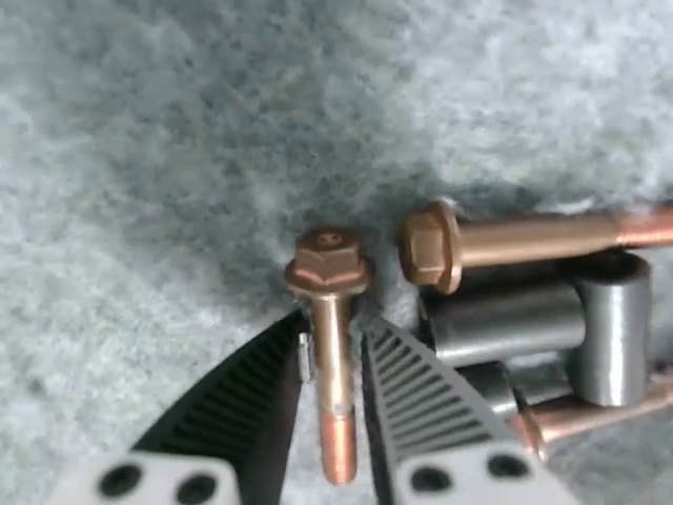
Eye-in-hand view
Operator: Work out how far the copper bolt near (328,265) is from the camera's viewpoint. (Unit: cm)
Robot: That's 9.7 centimeters.
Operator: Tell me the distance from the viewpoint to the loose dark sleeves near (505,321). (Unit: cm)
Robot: Its depth is about 10.7 centimeters.
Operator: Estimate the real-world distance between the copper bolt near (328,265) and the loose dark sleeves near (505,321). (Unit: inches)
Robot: About 1.7 inches.
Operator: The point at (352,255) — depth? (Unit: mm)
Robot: 96 millimeters from the camera.
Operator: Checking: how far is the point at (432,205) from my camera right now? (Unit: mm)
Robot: Around 101 millimeters.
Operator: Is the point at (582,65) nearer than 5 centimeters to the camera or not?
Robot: no
